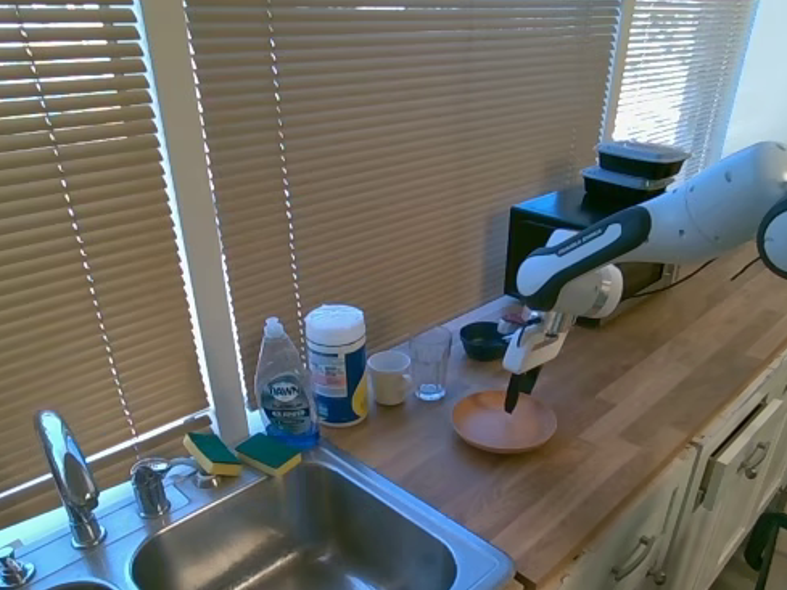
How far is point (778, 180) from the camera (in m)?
0.735
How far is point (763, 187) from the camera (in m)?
0.742
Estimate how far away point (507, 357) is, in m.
1.124
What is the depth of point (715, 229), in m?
0.801
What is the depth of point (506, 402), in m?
1.212
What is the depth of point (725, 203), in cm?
77.7
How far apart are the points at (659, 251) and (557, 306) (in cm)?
18.9
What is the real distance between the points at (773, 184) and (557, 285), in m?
0.310
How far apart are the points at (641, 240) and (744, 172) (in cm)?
14.3
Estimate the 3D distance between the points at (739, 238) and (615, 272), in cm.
24.3
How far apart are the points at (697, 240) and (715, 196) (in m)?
0.060
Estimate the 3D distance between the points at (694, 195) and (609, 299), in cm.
24.6
